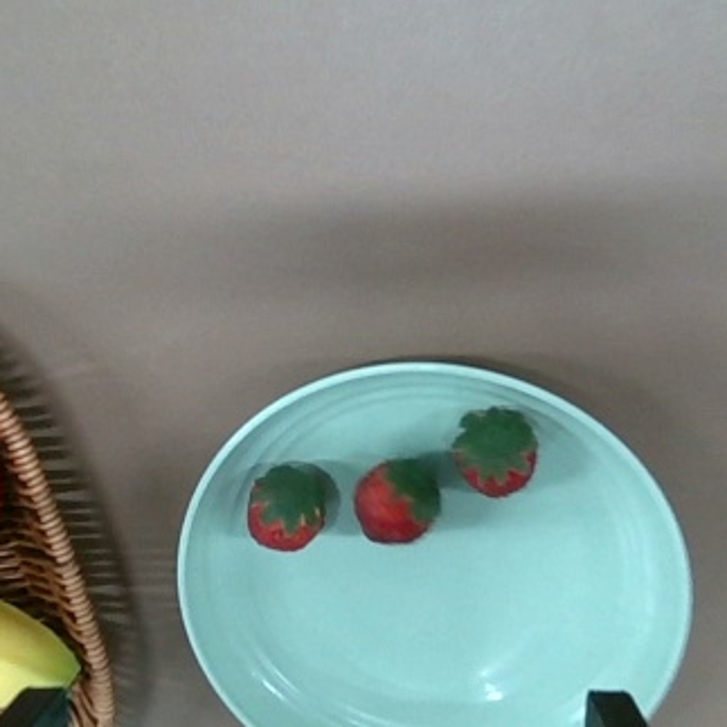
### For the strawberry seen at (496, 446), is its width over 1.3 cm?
yes

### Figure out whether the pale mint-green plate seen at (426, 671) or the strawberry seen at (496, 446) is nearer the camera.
the strawberry

